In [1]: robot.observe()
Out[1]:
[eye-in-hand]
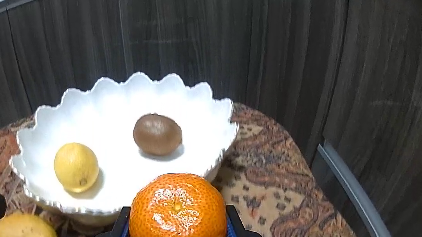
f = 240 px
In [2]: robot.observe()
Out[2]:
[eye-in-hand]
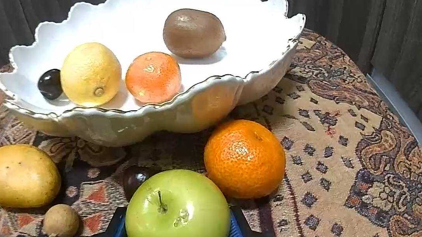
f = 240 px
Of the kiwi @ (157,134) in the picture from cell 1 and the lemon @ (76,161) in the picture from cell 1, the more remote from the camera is the kiwi.
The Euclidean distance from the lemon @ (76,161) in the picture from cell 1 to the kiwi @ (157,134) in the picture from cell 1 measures 11 cm.
